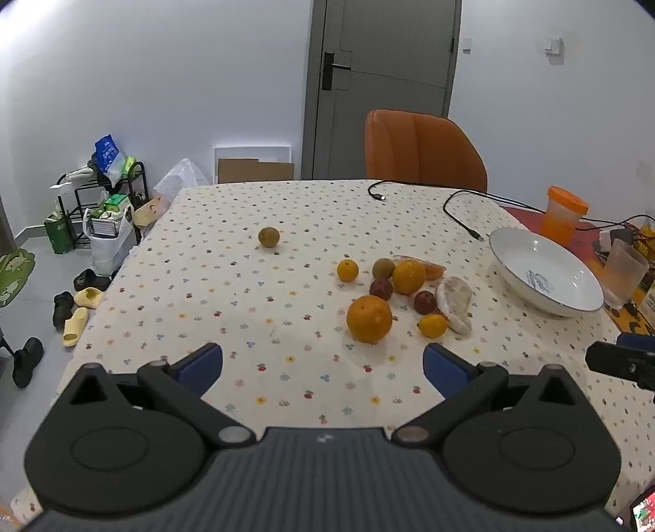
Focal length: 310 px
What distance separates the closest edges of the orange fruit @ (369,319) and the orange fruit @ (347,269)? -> 6.6 centimeters
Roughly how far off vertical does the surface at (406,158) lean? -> 18 deg
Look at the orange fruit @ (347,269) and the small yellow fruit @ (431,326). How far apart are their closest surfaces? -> 9.1 centimeters
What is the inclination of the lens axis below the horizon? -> 35 deg
